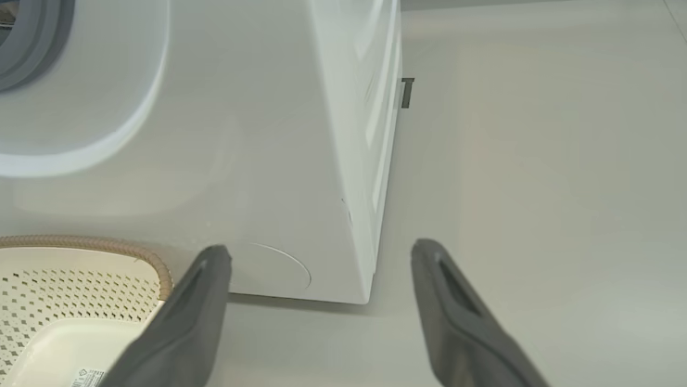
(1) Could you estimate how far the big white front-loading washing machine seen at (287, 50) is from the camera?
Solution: Roughly 257 mm from the viewpoint.
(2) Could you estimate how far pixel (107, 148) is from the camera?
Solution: Roughly 363 mm from the viewpoint.
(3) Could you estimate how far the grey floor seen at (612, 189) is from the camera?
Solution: Roughly 589 mm from the viewpoint.
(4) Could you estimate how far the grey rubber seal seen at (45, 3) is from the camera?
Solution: Roughly 275 mm from the viewpoint.
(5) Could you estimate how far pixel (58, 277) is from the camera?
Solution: Roughly 503 mm from the viewpoint.
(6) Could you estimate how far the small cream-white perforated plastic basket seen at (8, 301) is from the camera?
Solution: Roughly 509 mm from the viewpoint.
